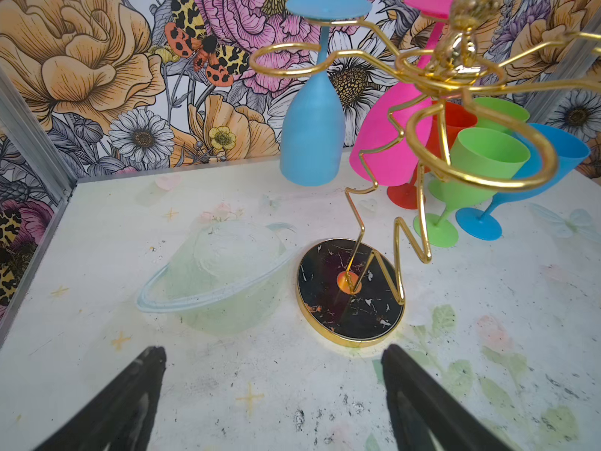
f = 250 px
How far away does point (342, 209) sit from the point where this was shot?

In camera coordinates, point (342, 209) has a depth of 506 millimetres.

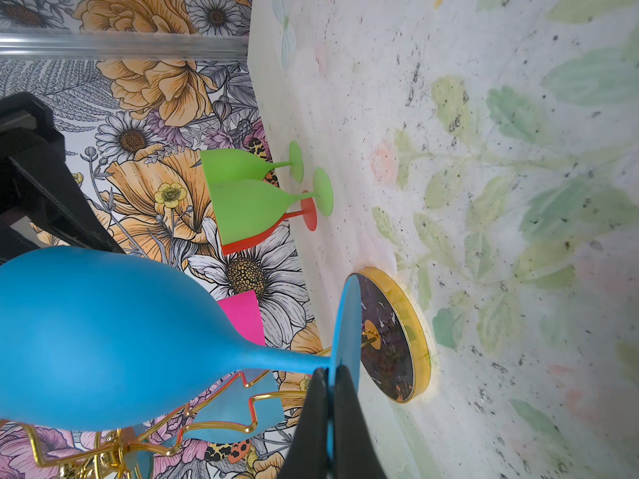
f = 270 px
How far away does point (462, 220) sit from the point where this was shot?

In camera coordinates, point (462, 220) has a depth of 204 millimetres.

